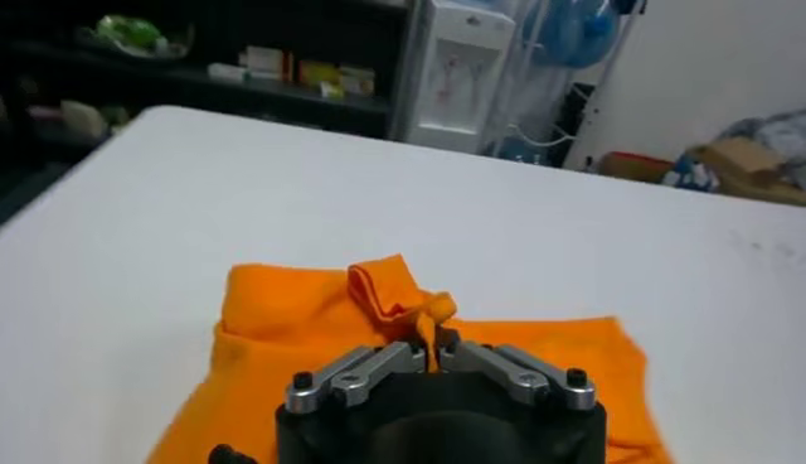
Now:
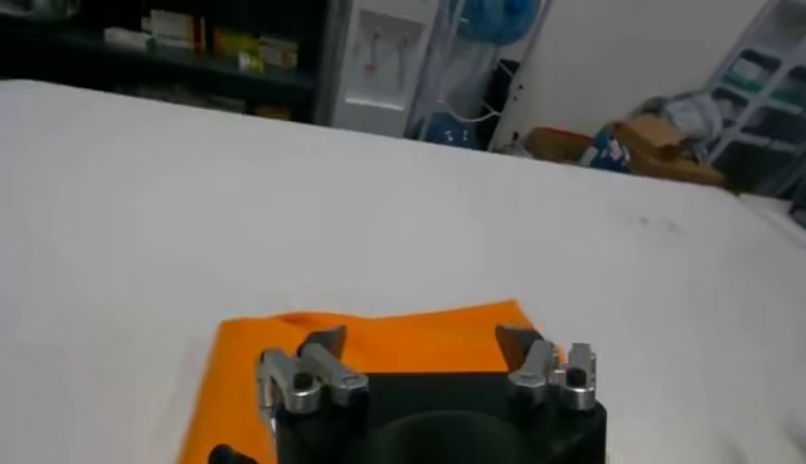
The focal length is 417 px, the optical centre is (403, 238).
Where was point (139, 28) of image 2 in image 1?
[237, 63]
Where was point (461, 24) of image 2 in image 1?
[536, 49]
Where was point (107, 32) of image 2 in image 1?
[211, 67]
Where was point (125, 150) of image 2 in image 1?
[247, 164]
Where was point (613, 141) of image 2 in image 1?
[698, 166]
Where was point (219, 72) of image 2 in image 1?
[304, 100]
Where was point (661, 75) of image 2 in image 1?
[754, 95]
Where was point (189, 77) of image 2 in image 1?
[277, 105]
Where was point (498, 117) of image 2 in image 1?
[571, 141]
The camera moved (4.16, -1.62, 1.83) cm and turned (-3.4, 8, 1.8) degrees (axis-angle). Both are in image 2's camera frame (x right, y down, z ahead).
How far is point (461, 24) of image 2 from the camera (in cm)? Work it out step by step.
Same point in image 1: (536, 49)
Lens distortion: small
With the camera's turn undone = (536, 49) rotated by (3.4, -8, -1.8) degrees = (471, 22)
Shift in x = 471 - 461 = 10 px
Pixels from centre = 471 - 403 = 68 px
Depth = (focal length * move right - pixels from centre * move ahead) / shift = (417 * 4.16 - 68 * 1.83) / 10 = (1734.72 - 124.44) / 10 = 1610.28 / 10 = 161.0 cm
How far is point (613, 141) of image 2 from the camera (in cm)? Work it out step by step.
Same point in image 1: (698, 166)
Lens distortion: small
With the camera's turn undone = (698, 166) rotated by (3.4, -8, -1.8) degrees = (618, 139)
Shift in x = 618 - 613 = 5 px, too small to triangulate
Estimated depth ≈ 202.9 cm
